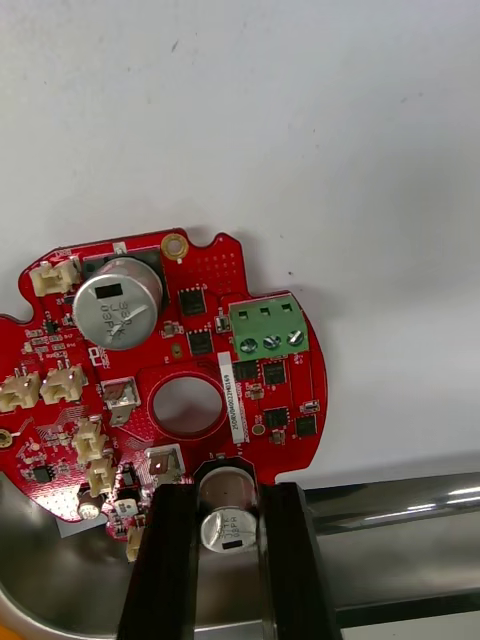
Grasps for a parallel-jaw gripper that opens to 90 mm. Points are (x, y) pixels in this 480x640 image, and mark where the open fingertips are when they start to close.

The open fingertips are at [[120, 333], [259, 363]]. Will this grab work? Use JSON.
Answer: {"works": false, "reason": "finger_hits_object"}

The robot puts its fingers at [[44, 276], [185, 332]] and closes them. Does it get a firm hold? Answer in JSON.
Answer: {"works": true}

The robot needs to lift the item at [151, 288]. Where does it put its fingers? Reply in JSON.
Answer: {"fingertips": [[36, 261], [198, 330]]}

